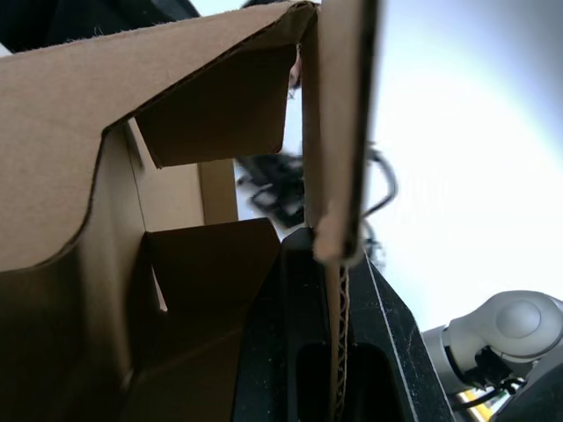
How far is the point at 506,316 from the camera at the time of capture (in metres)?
0.304

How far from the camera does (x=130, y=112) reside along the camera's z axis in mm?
49

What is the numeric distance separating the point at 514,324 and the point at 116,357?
327mm

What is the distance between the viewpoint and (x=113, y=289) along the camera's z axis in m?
0.096

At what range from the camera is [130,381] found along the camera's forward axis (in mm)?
103

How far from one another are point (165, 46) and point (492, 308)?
35.8cm

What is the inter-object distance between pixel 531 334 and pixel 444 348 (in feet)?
0.255

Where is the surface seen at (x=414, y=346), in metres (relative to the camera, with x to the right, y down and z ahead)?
(0.023, 0.024, 0.060)

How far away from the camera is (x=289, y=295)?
2.59 inches

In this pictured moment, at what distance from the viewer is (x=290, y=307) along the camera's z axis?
0.208 feet

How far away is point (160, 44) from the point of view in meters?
0.051

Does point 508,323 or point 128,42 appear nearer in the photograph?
point 128,42

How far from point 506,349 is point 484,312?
0.114 ft

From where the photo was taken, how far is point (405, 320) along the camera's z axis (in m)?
0.064

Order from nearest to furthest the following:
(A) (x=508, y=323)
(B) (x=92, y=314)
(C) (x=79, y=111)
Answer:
(C) (x=79, y=111) → (B) (x=92, y=314) → (A) (x=508, y=323)

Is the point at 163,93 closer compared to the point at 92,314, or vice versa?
the point at 163,93

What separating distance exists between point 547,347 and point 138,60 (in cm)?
36.1

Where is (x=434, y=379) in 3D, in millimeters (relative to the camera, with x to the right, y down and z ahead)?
(25, 28, 56)

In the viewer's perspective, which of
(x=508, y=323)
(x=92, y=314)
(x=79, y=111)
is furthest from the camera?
(x=508, y=323)

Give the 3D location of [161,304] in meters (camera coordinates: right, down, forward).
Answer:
(-0.047, 0.037, 0.135)

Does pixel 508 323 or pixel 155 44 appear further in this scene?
pixel 508 323

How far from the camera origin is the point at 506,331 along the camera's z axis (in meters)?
0.300

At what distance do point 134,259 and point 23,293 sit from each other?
0.134ft
